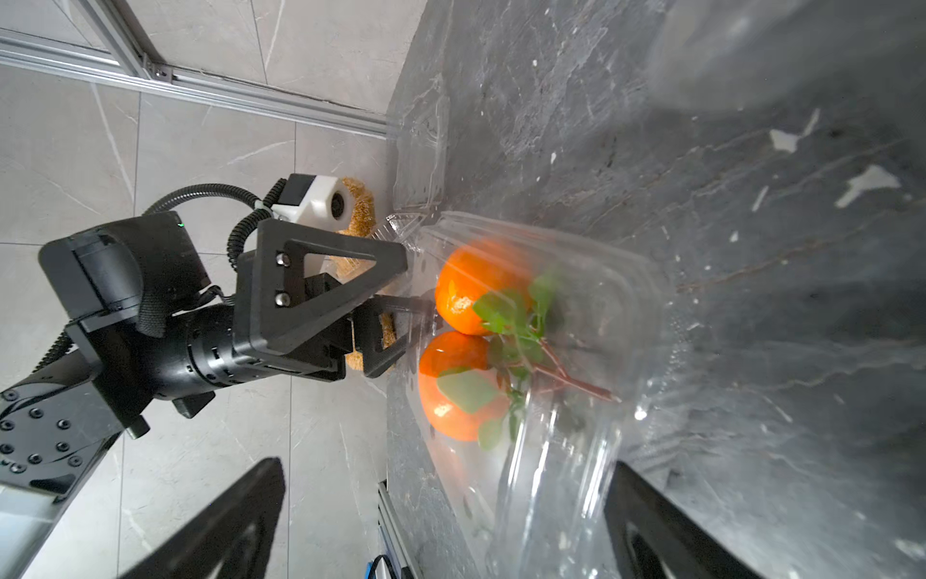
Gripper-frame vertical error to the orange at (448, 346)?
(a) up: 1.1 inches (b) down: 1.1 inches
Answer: (b) down: 1.1 inches
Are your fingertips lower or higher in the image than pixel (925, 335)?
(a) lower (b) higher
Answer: (a) lower
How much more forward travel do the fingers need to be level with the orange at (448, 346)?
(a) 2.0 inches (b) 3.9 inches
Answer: (b) 3.9 inches
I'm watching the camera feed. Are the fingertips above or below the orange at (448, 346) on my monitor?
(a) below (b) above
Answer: (a) below
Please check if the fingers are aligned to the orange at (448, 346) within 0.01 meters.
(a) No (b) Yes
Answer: (a) No
